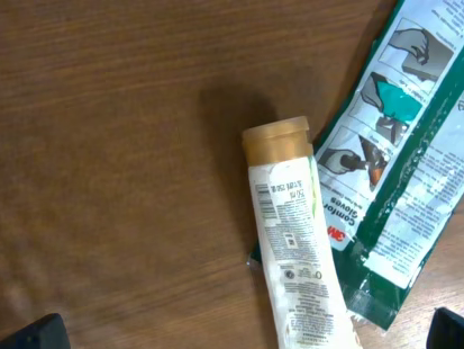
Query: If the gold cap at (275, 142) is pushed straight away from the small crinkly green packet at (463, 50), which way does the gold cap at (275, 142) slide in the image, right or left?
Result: left
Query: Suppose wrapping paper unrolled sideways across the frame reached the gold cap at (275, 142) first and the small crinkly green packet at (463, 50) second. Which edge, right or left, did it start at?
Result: left
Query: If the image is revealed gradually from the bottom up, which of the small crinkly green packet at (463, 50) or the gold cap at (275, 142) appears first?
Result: the gold cap
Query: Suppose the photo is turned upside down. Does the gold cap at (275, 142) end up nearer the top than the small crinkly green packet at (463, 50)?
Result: yes
